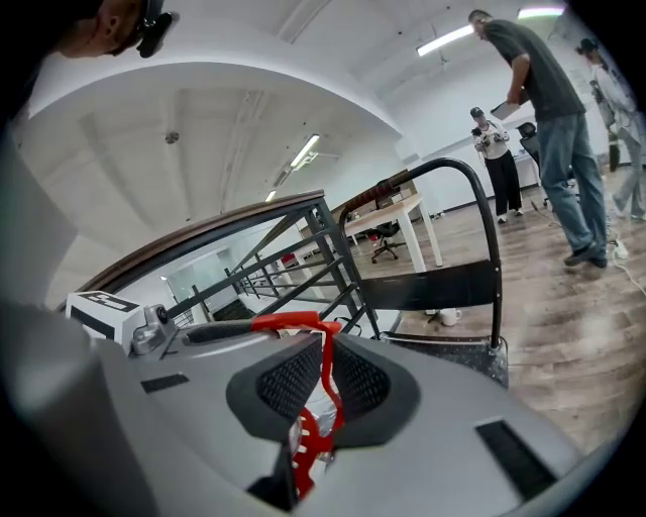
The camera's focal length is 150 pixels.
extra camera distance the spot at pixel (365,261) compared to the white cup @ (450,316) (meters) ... 2.01
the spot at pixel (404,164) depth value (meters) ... 3.06
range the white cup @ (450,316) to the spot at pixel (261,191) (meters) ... 6.26
